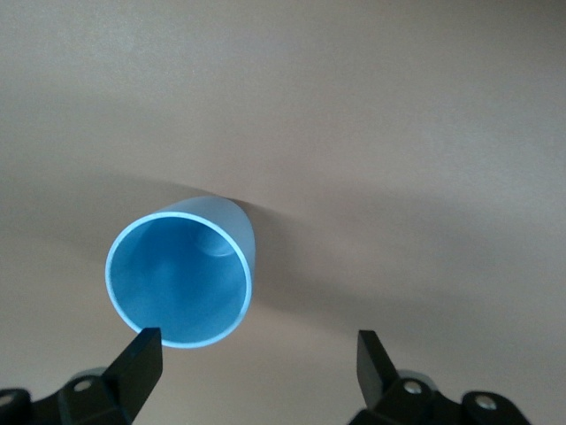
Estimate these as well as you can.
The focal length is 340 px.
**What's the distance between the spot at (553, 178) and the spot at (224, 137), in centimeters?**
I'd say 26.1 cm.

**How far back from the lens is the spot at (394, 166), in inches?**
10.5 in or so.

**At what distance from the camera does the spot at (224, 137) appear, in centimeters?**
Its depth is about 26.3 cm.

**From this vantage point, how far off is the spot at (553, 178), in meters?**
Roughly 0.268 m from the viewpoint.

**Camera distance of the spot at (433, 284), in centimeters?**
I'd say 29.0 cm.

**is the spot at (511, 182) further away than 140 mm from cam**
Yes

